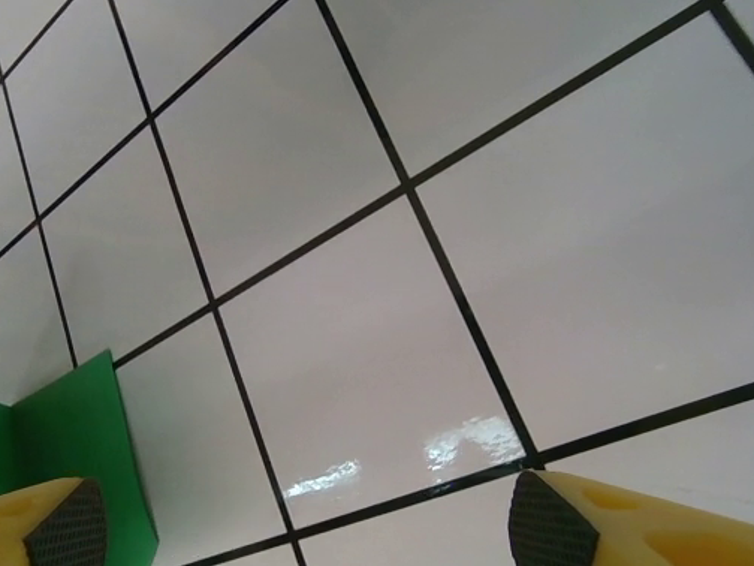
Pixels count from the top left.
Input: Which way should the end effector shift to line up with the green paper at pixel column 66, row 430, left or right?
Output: left
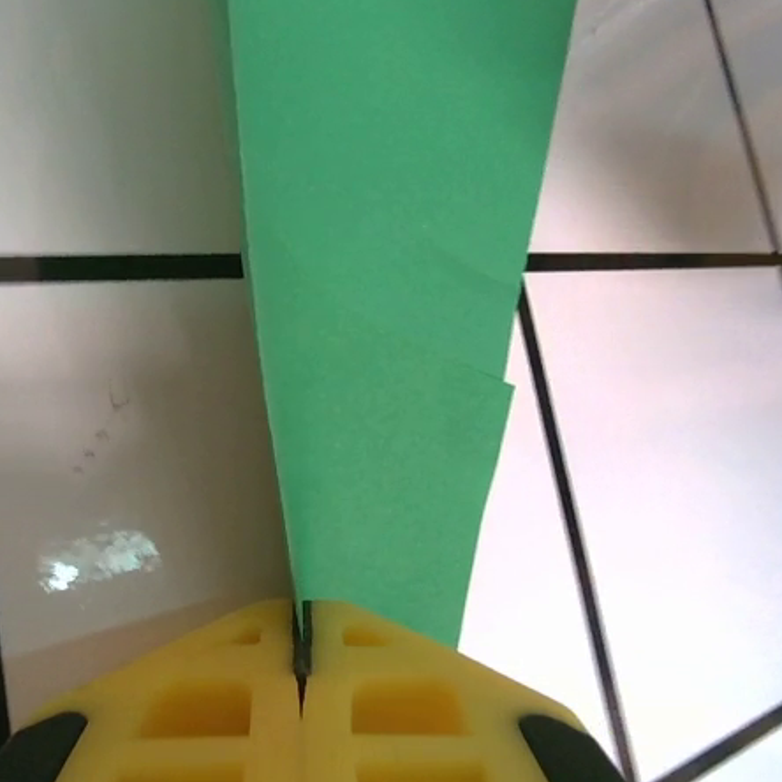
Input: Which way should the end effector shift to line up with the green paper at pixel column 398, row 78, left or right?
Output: right
